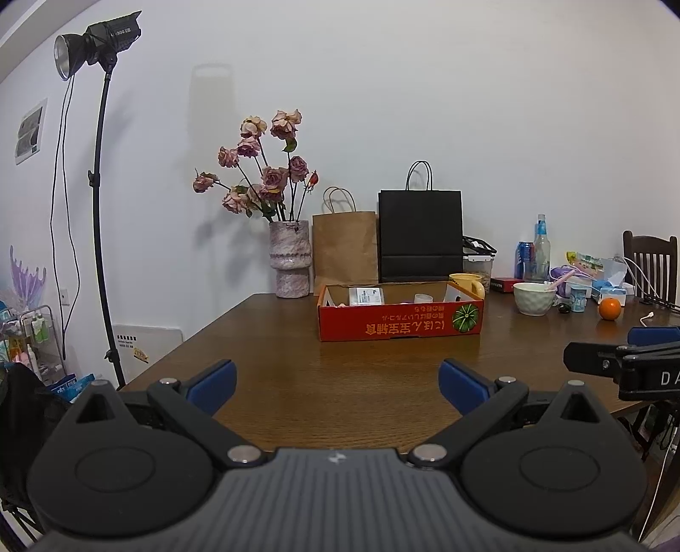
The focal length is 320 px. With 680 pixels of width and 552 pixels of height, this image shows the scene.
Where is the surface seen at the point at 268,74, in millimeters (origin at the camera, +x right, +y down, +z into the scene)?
(-260, -775, 974)

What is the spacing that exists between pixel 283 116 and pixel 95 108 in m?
1.18

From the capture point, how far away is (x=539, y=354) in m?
0.47

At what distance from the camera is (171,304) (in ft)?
3.82

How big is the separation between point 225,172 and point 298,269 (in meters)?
0.46

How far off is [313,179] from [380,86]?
48.1 centimetres

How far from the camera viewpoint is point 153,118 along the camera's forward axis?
1030 mm

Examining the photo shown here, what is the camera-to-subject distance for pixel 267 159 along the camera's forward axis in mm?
1030

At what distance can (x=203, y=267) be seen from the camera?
112.5 centimetres

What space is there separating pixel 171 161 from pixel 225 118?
0.914 feet

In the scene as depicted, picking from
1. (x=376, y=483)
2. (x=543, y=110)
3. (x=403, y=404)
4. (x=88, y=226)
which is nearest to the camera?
(x=376, y=483)

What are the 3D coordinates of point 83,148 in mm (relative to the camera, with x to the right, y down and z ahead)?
(-1249, -660, 1068)

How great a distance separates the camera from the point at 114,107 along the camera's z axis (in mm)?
1026

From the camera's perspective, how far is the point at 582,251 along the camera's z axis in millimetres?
990

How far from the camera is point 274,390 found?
0.42m

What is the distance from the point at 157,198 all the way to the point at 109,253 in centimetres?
36.8

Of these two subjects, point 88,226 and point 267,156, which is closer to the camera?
point 267,156

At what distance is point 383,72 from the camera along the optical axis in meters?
0.94

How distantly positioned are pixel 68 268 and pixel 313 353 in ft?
4.87

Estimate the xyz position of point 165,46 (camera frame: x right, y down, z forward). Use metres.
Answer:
(-0.779, -1.065, 0.961)

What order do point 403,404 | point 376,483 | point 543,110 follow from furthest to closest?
point 543,110
point 403,404
point 376,483

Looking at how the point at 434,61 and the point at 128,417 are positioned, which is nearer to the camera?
the point at 128,417

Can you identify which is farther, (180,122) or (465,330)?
(180,122)
